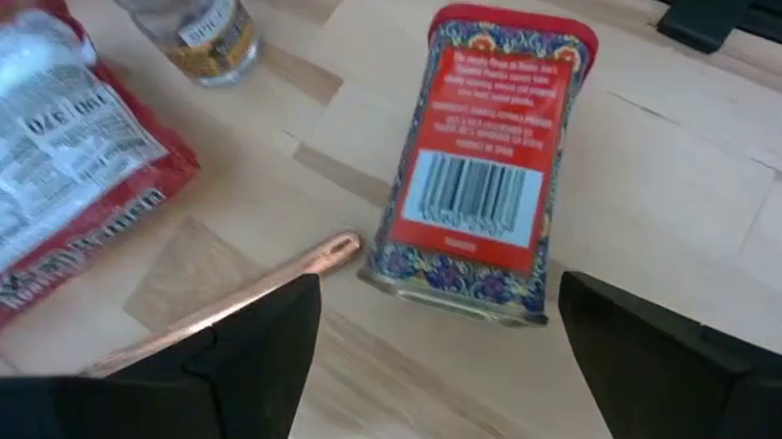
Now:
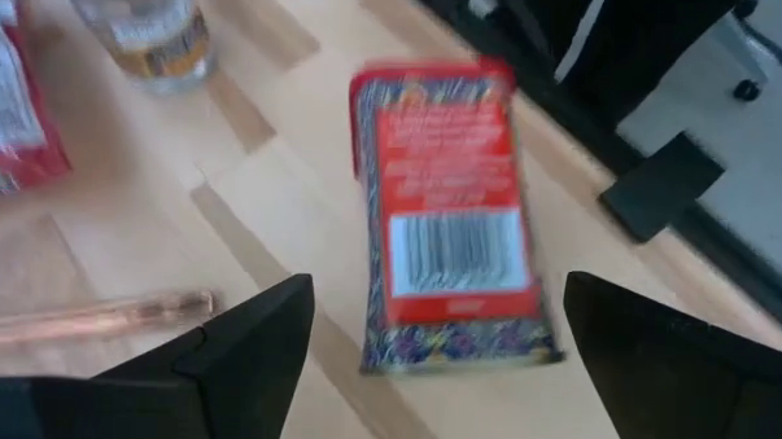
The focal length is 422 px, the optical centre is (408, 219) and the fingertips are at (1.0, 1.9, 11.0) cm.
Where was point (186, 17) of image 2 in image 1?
[231, 4]
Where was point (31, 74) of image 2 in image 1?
[132, 101]
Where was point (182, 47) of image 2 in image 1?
[235, 31]
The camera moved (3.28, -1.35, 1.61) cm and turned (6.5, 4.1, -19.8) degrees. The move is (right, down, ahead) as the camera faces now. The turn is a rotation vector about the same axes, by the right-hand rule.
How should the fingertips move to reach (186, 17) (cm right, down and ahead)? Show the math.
In image 1: (231, 4)
Lens distortion: small
Without the rotation = (231, 4) rotated by (-6.5, -4.1, 19.8) degrees = (280, 6)
Shift in x = 280 - 186 = 94 px
Pixels from centre = 280 - 408 = -128 px
Depth = (focal length · move right - pixels from centre · move ahead) / shift = (422 · 3.28 - (-128) · 1.61) / 94 = (1384.16 - (-206.08)) / 94 = 1590.24 / 94 = 16.9 cm
Right of the camera ≈ -9.0 cm
Down from the camera ≈ -8.2 cm
From the fingertips = (right, down, depth) - fingertips = (-9.0, -8.2, 16.9) - (1.0, 1.9, 11.0) = (-10.0, -10.1, 5.9) cm
Is that point where the fingertips would close? no
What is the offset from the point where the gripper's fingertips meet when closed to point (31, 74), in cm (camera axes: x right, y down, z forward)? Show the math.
In image 1: (132, 101)
Lens distortion: small
Without the rotation = (132, 101) rotated by (-6.5, -4.1, 19.8) degrees = (149, 55)
Shift in x = 149 - 31 = 118 px
Pixels from centre = 149 - 408 = -259 px
Depth = (focal length · move right - pixels from centre · move ahead) / shift = (422 · 3.28 - (-259) · 1.61) / 118 = (1384.16 - (-416.99)) / 118 = 1801.15 / 118 = 15.3 cm
Right of the camera = (x - centre x) · depth / focal length = (31 - 408) · 15.3 / 422 = -13.7 cm
Down from the camera = (y - centre y) · depth / focal length = (74 - 219) · 15.3 / 422 = -5.3 cm
From the fingertips = (right, down, depth) - fingertips = (-13.7, -5.3, 15.3) - (1.0, 1.9, 11.0) = (-14.7, -7.2, 4.3) cm
Is that point where the fingertips would close? no
